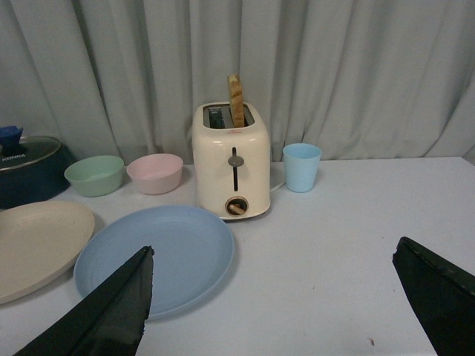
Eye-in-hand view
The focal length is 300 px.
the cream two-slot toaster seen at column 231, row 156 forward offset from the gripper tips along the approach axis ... 0.345 metres
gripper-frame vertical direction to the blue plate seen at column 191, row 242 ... down
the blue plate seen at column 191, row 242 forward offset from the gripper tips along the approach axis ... 0.289 metres
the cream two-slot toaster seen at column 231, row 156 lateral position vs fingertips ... 0.019 metres to the left
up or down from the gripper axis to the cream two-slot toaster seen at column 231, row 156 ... down
